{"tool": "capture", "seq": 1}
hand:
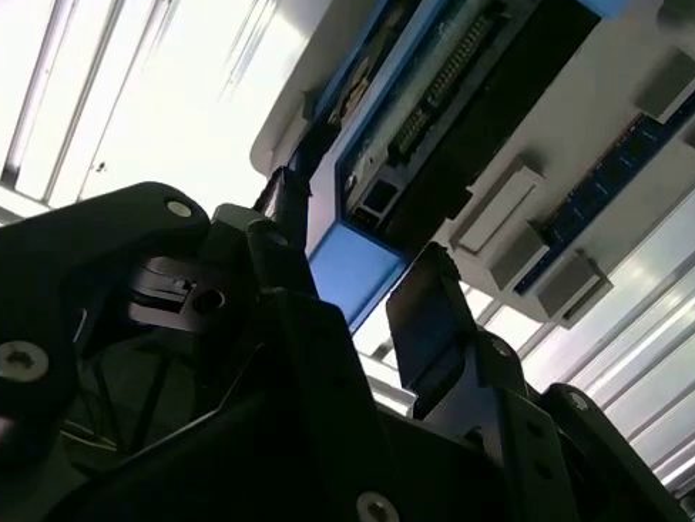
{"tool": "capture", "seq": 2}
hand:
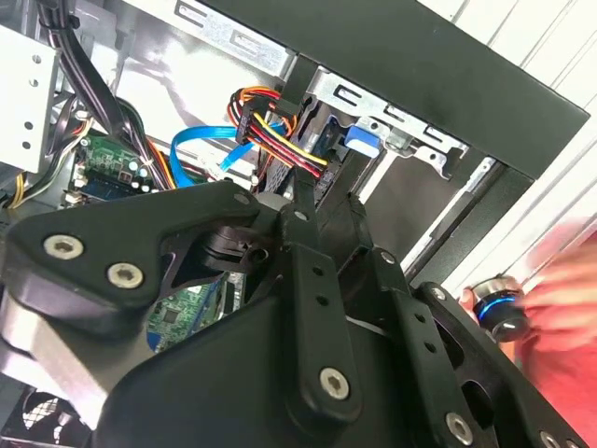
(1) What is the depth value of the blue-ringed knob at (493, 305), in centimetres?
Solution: 44.1 cm
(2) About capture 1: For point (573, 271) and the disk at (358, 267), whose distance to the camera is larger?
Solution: point (573, 271)
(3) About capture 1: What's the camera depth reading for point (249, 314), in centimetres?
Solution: 10.0 cm
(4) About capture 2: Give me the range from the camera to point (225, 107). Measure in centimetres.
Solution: 32.7 cm
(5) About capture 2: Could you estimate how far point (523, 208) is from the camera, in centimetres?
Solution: 40.6 cm
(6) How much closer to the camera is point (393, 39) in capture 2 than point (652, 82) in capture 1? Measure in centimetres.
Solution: 13.2 cm
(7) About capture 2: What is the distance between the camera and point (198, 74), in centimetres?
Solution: 31.0 cm
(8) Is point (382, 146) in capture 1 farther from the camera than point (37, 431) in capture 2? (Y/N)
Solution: N
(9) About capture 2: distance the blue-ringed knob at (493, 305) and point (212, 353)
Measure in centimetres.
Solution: 45.6 cm
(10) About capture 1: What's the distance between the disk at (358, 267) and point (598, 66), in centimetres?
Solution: 19.6 cm
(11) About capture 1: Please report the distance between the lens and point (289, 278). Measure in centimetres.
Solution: 10.5 cm
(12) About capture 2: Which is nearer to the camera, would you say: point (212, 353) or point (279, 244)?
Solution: point (212, 353)
